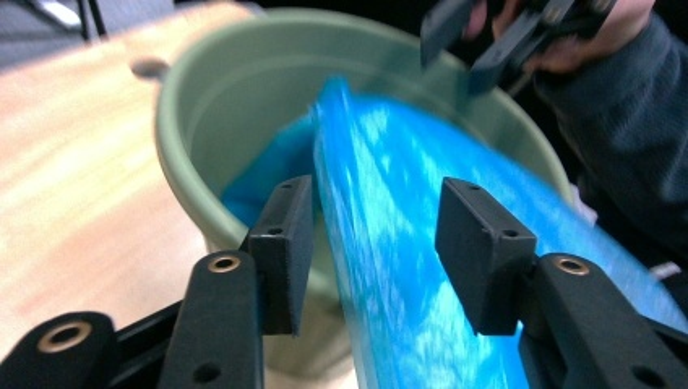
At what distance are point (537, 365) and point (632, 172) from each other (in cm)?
35.1

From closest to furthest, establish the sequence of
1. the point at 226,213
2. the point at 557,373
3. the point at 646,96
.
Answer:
1. the point at 557,373
2. the point at 226,213
3. the point at 646,96

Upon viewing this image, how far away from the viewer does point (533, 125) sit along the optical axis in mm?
226

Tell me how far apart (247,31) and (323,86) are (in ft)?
0.249

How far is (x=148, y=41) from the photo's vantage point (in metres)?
0.497

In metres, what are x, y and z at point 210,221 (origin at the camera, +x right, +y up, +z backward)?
(-0.047, -0.009, -0.124)

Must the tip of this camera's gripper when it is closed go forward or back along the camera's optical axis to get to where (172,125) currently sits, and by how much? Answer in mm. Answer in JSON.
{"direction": "forward", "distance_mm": 28}

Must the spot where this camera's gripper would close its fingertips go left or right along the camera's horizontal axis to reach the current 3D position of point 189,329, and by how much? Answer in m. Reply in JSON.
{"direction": "left", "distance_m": 0.034}

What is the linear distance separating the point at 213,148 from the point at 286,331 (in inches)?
6.64

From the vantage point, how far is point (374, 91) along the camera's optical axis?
280 millimetres

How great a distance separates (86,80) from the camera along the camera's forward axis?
16.39 inches

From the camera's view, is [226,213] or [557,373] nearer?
[557,373]

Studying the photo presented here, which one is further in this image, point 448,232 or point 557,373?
point 448,232

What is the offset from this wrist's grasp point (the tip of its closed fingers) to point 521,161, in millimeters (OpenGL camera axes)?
(105, 29, -112)

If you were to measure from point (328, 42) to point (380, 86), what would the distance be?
53 mm

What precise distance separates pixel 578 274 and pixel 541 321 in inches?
0.43

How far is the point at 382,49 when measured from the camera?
0.263m

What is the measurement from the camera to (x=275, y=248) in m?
0.075

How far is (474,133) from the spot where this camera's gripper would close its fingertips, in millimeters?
173

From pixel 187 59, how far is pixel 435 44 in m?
0.129

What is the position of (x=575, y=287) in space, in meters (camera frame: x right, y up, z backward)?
(0.040, -0.016, -0.060)

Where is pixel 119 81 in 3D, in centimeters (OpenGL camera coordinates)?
(-27.7, 13.9, -43.0)

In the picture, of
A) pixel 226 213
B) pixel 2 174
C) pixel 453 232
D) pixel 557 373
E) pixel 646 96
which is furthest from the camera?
pixel 2 174

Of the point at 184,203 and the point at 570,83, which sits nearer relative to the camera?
the point at 184,203

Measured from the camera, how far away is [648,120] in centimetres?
28.6

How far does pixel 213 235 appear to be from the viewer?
4.98 inches

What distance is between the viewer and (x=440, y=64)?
0.259 m
